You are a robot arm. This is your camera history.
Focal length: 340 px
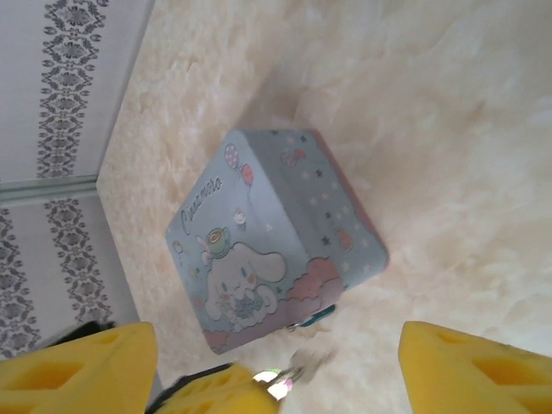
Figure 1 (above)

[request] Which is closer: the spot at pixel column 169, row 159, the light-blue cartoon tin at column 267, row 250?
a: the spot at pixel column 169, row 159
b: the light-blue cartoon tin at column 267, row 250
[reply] b
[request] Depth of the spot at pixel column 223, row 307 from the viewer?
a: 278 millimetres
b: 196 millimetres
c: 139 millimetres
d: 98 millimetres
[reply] a
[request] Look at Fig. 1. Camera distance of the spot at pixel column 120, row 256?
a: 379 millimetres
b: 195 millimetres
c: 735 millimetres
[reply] c
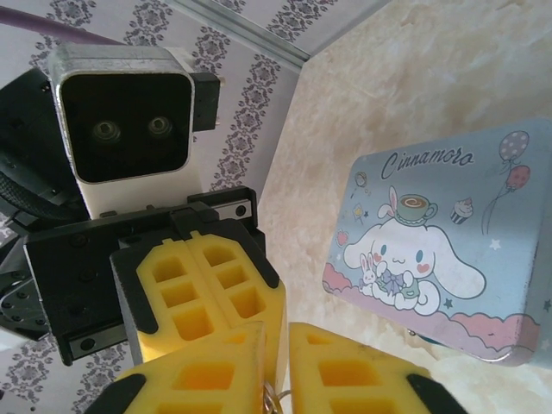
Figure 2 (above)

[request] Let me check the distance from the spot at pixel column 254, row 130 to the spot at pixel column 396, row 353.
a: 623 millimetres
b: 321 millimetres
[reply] a
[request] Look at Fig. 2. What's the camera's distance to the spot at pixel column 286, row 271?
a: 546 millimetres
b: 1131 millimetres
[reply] a
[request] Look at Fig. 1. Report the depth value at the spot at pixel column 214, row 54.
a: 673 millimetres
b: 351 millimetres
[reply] b
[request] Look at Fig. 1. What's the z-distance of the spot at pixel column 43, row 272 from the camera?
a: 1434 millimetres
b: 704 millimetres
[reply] b
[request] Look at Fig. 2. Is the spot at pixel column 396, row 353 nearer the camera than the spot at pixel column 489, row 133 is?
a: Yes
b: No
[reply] b
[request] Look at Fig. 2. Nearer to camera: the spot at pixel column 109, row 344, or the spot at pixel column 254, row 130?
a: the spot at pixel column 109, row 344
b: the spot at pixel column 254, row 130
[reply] a
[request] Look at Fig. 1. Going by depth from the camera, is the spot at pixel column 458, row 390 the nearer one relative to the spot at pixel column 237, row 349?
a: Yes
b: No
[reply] a
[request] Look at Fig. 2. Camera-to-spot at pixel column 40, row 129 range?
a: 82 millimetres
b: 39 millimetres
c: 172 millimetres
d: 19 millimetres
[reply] c
